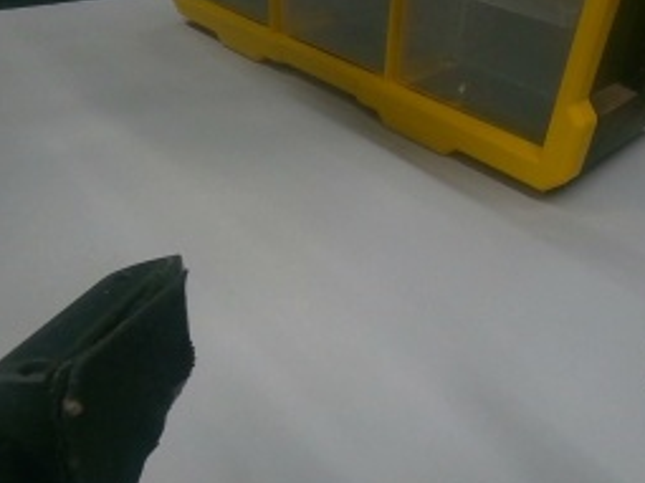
Report the depth value at pixel x=355, y=264. In mm, please. Leave out the unit.
=> 251
nearer the camera? pixel x=294, y=24 or pixel x=451, y=294
=> pixel x=451, y=294
Give the depth of pixel x=380, y=3 relative to the camera. In mm, please. Leave out the unit.
=> 338
Pixel x=317, y=92 and pixel x=18, y=415: which one is nearer to the camera?
=> pixel x=18, y=415
In this picture, how far from the camera is pixel x=264, y=94? In mm, please. Leave out the unit.
=> 395
Between pixel x=18, y=415 and pixel x=317, y=92, how far is it? In mm, please. Leave out the unit.
=> 363
Tell me the distance between pixel x=294, y=24 and pixel x=451, y=294. In mm, please. Leave out the unit.
=> 263
Distance, pixel x=380, y=3 to pixel x=355, y=264? In mm, please. Leave out the unit.
=> 180
